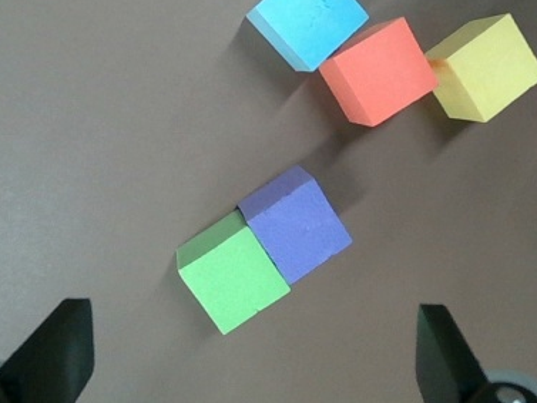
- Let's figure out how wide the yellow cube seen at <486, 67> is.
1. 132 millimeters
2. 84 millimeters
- 2.
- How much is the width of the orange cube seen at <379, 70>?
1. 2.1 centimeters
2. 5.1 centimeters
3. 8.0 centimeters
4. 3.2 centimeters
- 3.
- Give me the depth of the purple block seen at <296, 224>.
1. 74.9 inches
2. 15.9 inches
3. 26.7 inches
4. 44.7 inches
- 2.
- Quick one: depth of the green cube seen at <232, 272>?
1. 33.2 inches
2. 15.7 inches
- 2.
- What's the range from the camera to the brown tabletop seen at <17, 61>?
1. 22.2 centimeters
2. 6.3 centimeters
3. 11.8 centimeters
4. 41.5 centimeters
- 4.
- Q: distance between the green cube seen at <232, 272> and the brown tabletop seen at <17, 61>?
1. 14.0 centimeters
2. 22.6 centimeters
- 2.
